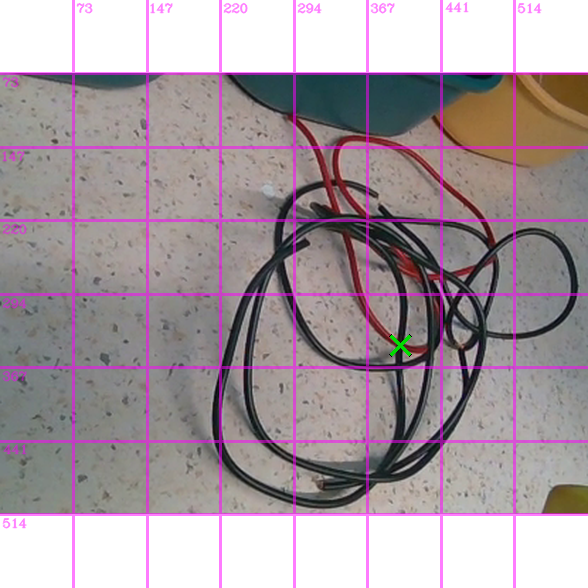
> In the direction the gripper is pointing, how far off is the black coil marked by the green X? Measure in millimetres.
156
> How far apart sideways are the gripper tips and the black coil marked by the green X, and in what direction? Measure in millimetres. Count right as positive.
62
